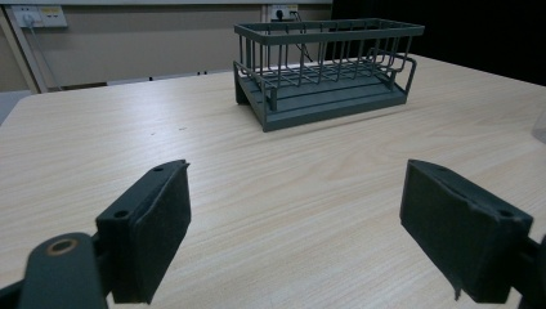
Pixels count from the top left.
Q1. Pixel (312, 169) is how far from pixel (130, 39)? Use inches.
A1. ~62.6 inches

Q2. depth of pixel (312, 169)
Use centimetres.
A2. ~25.9 centimetres

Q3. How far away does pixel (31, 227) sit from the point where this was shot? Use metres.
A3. ~0.188 metres

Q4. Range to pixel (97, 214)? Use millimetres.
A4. ~201 millimetres

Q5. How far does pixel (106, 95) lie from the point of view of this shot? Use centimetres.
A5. ~40.7 centimetres

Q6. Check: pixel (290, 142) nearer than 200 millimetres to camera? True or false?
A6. false

